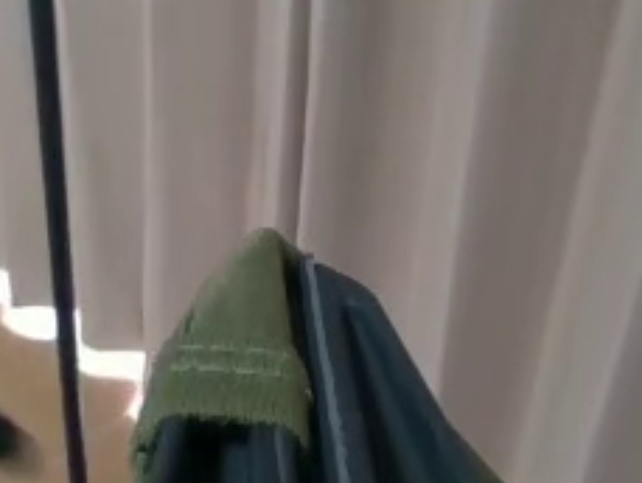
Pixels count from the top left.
### Looking at this photo, what's the depth of the spot at pixel [469, 234]?
95.9 cm.

### In the actual world, the spot at pixel [503, 422] is how far from the spot at pixel [469, 234]?
23.2 cm.

### Which is closest to the camera between the spot at pixel [564, 169] and the spot at pixel [318, 155]?
The spot at pixel [564, 169].

### For the log: distance between the spot at pixel [206, 209] and the spot at pixel [318, 155]?
19.0 cm.

### Determine whether the spot at pixel [385, 226] is located at a distance greater than 40 cm from the camera. (yes/no)
Yes.

### how far between the spot at pixel [545, 442] and the spot at pixel [385, 226]
30.2 cm.

### What is the depth value of the spot at pixel [503, 422]?
104.2 cm.

